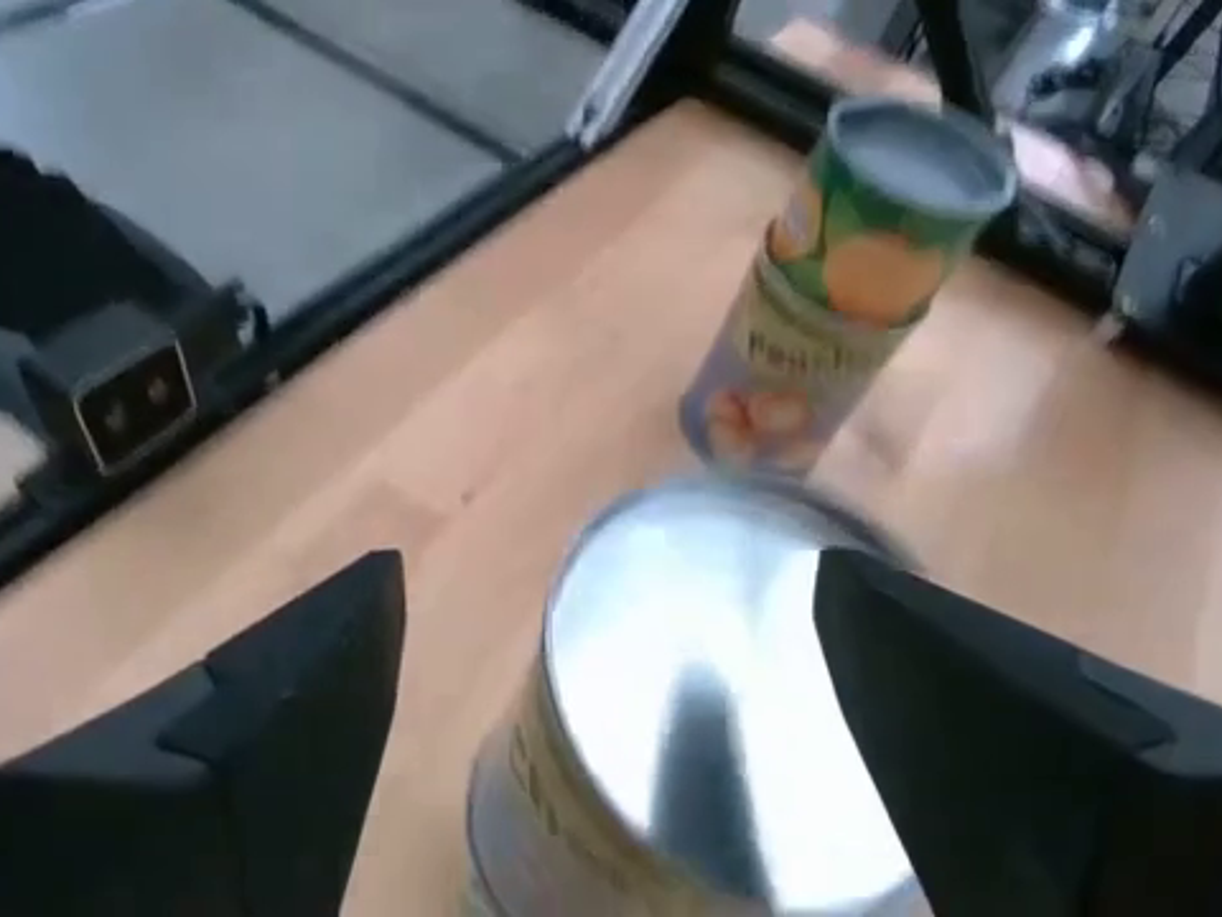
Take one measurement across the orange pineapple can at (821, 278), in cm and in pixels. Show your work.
Physical span ≈ 6.1 cm
Opposite edges: (761, 246), (911, 327)
Span in pixels = √((911 − 761)² + (327 − 246)²) = 170 px
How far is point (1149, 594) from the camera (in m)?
0.372
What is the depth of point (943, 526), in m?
0.373
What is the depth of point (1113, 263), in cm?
49.4
